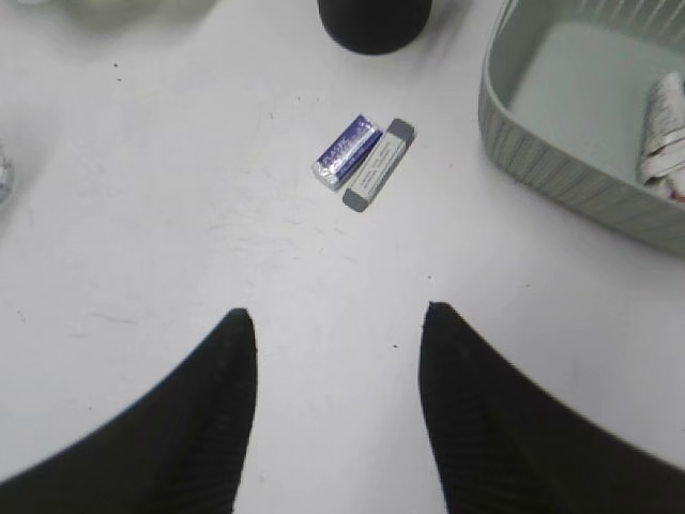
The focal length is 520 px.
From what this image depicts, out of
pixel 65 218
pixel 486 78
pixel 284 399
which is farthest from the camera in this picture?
pixel 65 218

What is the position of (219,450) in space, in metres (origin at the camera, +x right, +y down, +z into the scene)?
(-0.021, 0.036, 0.091)

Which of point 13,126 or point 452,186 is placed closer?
point 452,186

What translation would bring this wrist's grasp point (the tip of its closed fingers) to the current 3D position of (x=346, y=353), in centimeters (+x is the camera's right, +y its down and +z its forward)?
(0.2, 4.2, 18.5)

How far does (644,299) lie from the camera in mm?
298

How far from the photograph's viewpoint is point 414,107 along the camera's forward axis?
0.334 metres

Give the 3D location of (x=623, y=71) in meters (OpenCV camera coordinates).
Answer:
(0.173, -0.104, 0.330)

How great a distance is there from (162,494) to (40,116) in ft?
1.181

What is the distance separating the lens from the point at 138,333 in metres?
0.319

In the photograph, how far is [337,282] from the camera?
31.5 cm

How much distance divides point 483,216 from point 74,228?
25.5cm

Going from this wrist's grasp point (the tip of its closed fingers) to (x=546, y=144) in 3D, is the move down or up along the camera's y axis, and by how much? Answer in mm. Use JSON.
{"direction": "up", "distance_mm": 67}

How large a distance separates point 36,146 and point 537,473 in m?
0.374

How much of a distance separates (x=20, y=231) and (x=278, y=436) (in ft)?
0.683

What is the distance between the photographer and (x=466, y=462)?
0.089 m

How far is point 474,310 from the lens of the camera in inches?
12.00

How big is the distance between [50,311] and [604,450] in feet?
1.104

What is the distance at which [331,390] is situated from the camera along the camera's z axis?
11.91 inches

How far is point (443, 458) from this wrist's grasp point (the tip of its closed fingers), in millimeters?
32

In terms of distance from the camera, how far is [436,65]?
33.9 centimetres

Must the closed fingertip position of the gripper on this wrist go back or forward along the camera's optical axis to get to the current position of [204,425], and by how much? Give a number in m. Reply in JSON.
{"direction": "back", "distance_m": 0.041}

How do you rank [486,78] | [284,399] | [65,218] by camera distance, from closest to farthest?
[486,78] → [284,399] → [65,218]

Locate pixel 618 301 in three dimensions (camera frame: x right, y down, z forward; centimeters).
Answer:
(15.4, 3.6, 29.9)

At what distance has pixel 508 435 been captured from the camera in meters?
0.071

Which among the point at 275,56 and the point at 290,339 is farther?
the point at 275,56

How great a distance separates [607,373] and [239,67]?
29.1 centimetres
